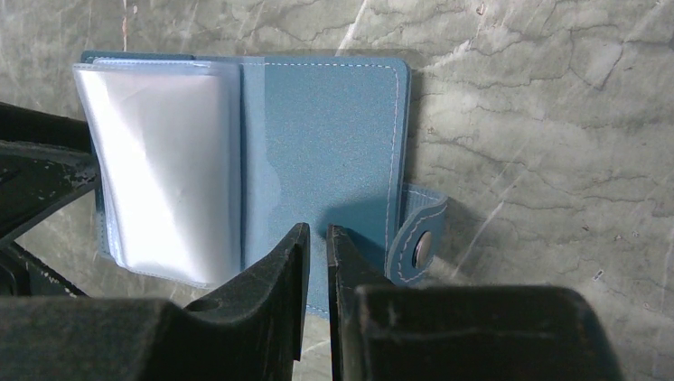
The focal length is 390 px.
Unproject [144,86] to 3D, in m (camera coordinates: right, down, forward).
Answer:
(-0.078, -0.042, 0.156)

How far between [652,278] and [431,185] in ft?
0.215

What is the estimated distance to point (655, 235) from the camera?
0.104 meters

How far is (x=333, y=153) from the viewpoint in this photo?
0.476 feet

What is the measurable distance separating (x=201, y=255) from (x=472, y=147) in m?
0.120

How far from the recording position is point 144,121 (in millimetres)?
158

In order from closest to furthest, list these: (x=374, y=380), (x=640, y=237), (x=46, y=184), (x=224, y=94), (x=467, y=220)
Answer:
(x=374, y=380)
(x=640, y=237)
(x=467, y=220)
(x=224, y=94)
(x=46, y=184)

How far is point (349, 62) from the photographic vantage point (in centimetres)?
13.7

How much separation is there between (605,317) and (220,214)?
0.142 metres

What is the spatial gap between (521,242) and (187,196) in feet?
0.421

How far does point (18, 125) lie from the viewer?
188 mm

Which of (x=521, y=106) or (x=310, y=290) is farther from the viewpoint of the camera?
(x=310, y=290)

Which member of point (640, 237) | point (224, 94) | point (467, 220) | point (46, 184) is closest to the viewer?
point (640, 237)

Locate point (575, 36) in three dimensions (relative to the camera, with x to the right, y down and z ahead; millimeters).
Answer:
(64, -42, 105)

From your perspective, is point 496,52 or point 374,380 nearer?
point 374,380

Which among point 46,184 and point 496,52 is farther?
point 46,184

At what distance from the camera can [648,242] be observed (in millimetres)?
105

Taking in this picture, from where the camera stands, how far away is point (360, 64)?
0.442ft

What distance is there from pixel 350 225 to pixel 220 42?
9.8 centimetres

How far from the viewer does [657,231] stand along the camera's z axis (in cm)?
10.4

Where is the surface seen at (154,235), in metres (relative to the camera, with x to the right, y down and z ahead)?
(-0.081, 0.020, 0.173)

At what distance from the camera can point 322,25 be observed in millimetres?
143

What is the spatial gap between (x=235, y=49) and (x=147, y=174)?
0.213 ft
